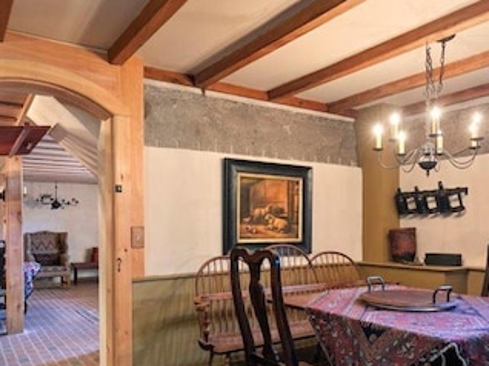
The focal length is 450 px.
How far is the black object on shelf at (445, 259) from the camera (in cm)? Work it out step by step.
Edge pixels: (423, 259), (462, 260)
Physical size ≈ 35.3 cm
Size in pixels = √((462 − 423)² + (260 − 259)²) = 39 px
Depth = focal length × physical size / size in pixels = 450 × 35.3 / 39 = 407.3 cm
